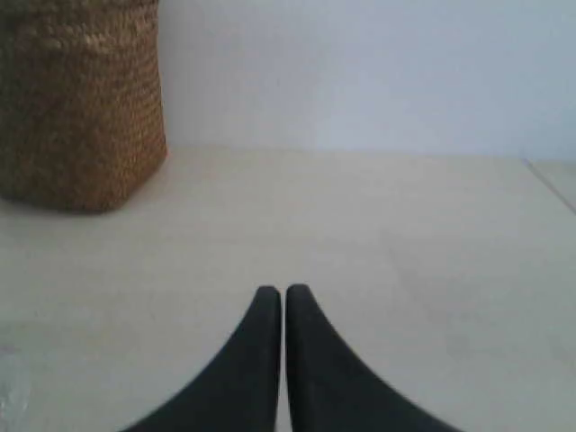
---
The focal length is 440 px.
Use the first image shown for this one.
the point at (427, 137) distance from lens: 66.8 centimeters
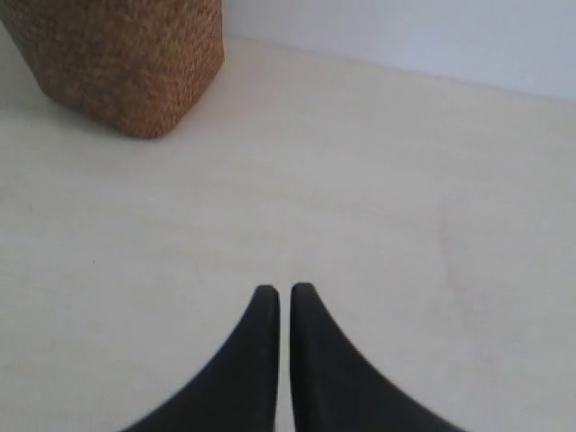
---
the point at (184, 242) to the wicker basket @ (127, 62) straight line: 16.7 centimeters
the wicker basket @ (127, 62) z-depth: 38.6 centimeters
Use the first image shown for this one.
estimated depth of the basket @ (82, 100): 42.7 centimeters
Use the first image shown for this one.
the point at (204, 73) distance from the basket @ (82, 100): 22.3 centimeters
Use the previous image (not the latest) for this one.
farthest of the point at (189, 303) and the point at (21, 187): the point at (21, 187)
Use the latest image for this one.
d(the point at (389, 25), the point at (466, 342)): 37.0 centimeters
